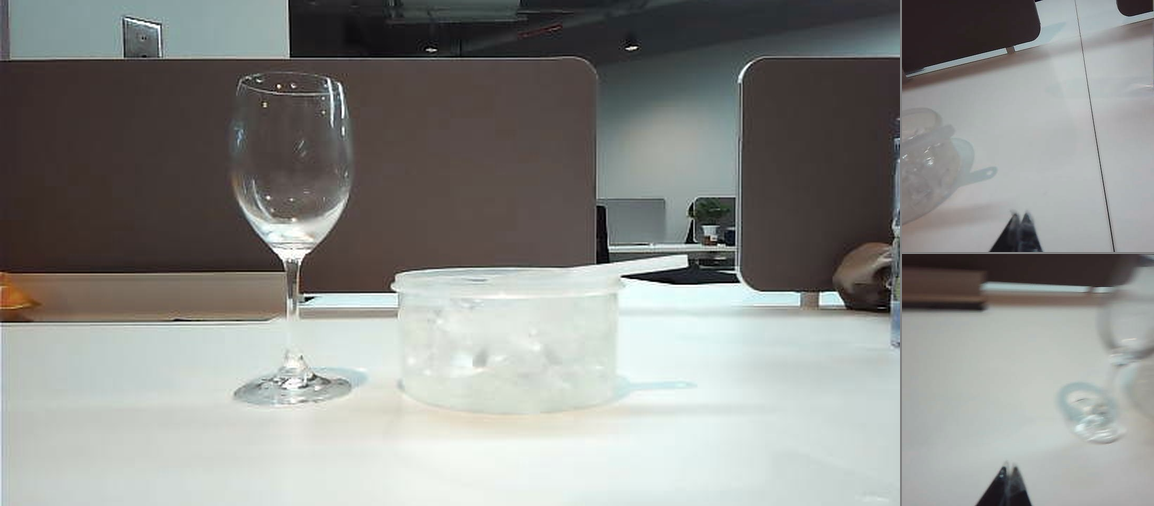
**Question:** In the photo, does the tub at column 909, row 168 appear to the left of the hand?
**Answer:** yes

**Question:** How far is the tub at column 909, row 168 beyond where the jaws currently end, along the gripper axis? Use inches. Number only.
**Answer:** 5.9

